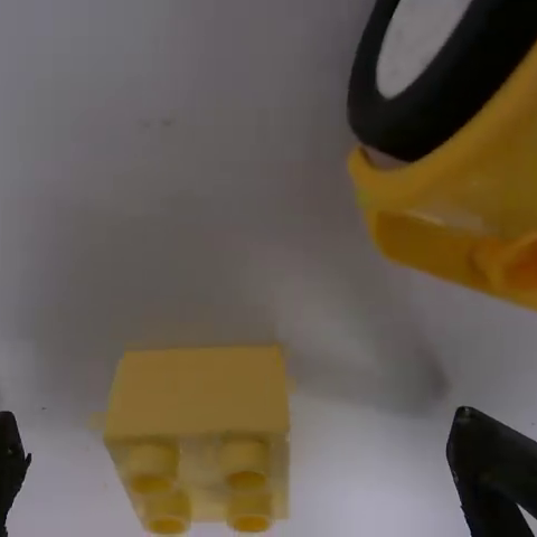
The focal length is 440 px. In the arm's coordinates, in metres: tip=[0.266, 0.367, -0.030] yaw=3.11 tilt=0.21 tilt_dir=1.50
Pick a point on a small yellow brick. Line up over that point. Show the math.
Small yellow brick: pixel (199, 394)
Where the gripper would land: (236, 434)
Error right in the picture: about -0.007 m
Error up in the picture: about 0.020 m
Picture right, in the arm's axes = (cos(yaw), sin(yaw)) = (cos(3.11), sin(3.11)) = (-1.000, 0.032)
Picture up, in the arm's axes = (-sin(yaw), cos(yaw)) = (-0.032, -1.000)
Move = error right * picture right + error up * picture up = -0.007 * (-1.000, 0.032) + 0.020 * (-0.032, -1.000) = (0.006, -0.020) m
Goal = tip + move = (0.266, 0.367) + (0.006, -0.020) = (0.272, 0.347) m
Distance to move = sqrt(0.006^2 + (-0.020)^2) = 0.021 m
Lined up to begin with (within 0.02 m)? 0.021 >= 0.02, so no
